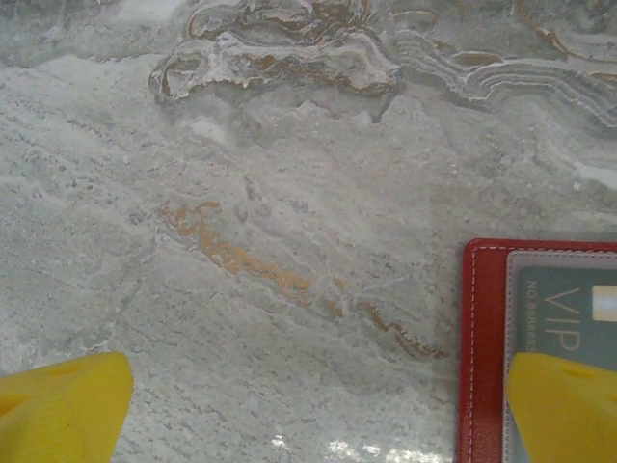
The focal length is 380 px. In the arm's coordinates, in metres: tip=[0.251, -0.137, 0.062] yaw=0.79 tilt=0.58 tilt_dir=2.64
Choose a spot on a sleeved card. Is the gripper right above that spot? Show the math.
Sleeved card: pixel (569, 309)
Going straight down, the gripper lands at: (341, 340)
Gap right in the picture: about 0.075 m
Gap up in the picture: about 0.014 m
Picture right, in the arm's axes = (cos(yaw), sin(yaw)) = (cos(0.79), sin(0.79)) = (0.704, 0.710)
Picture up, in the arm's axes = (-sin(yaw), cos(yaw)) = (-0.710, 0.704)
Move = gap right * picture right + gap up * picture up = 0.075 * (0.704, 0.710) + 0.014 * (-0.710, 0.704) = (0.043, 0.063) m
Goal = tip + move = (0.251, -0.137) + (0.043, 0.063) = (0.294, -0.074) m
Length of the move = sqrt(0.043^2 + 0.063^2) = 0.076 m
Lined up (within 0.02 m)? 0.076 >= 0.02, so no
